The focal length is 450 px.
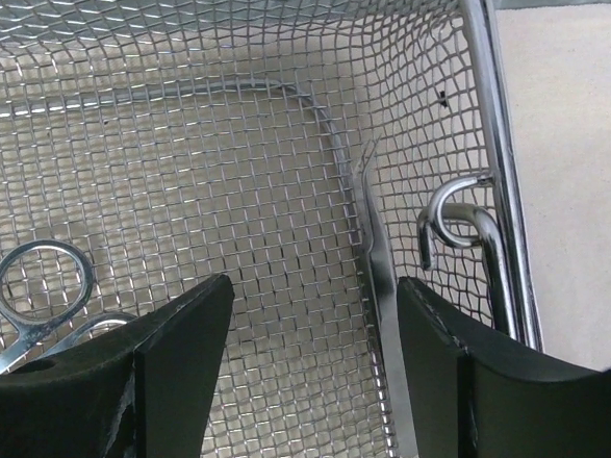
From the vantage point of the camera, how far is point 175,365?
10.1 centimetres

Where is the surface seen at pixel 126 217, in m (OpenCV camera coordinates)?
(-0.059, -0.004, 0.151)

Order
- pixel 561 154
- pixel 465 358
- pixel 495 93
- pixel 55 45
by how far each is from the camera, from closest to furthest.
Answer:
pixel 465 358 < pixel 495 93 < pixel 55 45 < pixel 561 154

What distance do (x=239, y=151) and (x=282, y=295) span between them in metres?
0.052

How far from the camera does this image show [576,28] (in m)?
0.184

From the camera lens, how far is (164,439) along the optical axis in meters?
0.095

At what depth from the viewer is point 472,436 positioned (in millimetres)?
72

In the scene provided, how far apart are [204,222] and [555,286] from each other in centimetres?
14.4

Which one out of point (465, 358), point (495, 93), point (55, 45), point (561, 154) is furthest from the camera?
point (561, 154)

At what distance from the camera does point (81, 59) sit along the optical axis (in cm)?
14.7

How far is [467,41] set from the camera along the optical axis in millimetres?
101

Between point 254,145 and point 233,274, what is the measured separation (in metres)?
0.045

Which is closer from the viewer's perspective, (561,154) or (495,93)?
(495,93)

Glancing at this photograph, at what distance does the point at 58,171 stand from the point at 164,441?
9.5cm

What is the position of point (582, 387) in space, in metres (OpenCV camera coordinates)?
(0.026, 0.015, 0.040)

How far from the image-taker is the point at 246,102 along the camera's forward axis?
6.19 inches

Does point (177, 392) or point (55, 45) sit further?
point (55, 45)

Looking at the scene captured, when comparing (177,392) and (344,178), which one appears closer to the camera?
(177,392)

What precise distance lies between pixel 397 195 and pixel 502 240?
0.214 ft

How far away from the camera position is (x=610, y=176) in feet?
0.613

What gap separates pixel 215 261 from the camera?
0.513 ft

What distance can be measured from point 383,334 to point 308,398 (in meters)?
0.036

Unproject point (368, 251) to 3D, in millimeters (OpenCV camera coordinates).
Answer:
(23, 8, 164)
